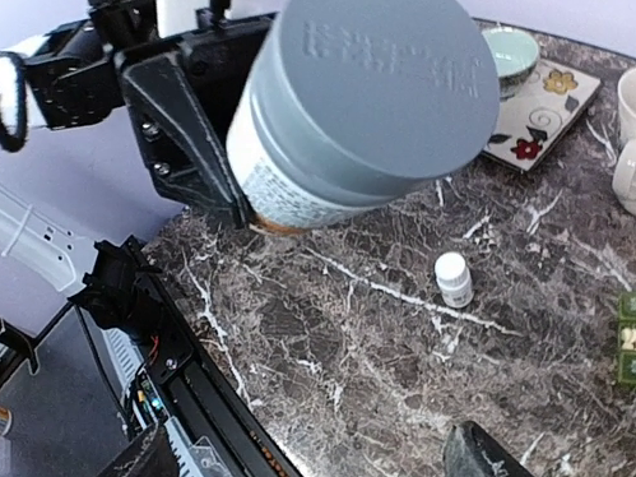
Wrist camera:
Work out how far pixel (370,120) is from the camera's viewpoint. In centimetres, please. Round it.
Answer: 8
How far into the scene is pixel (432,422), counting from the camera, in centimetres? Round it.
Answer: 37
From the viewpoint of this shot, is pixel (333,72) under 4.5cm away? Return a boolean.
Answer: false
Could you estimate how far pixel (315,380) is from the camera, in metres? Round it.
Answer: 0.44
